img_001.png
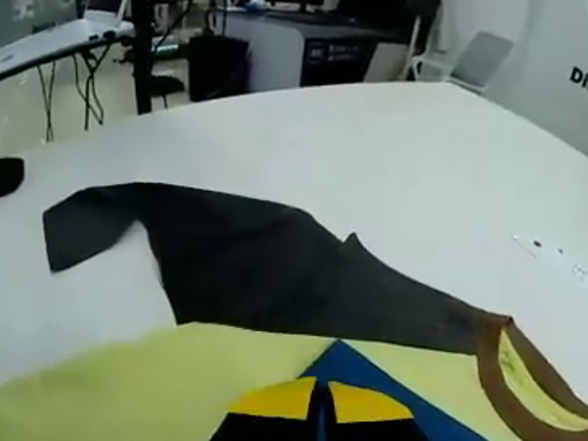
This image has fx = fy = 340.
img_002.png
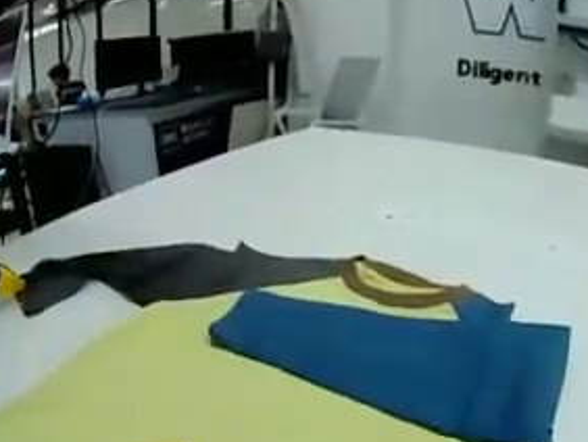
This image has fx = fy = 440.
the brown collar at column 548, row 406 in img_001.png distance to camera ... 15cm.
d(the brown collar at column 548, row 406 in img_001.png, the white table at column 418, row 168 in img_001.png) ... 31cm.
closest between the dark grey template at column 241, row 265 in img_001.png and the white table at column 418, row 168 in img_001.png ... The dark grey template.
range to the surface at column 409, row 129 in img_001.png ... 50cm.
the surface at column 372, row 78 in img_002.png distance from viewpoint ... 220cm.
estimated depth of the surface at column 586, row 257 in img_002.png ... 48cm.
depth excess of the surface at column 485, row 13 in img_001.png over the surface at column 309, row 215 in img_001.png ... 142cm.
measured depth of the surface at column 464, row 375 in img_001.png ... 18cm.
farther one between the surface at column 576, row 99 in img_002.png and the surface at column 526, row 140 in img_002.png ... The surface at column 526, row 140 in img_002.png.
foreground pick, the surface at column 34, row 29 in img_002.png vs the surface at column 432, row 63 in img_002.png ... The surface at column 432, row 63 in img_002.png.
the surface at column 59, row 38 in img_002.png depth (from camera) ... 505cm.
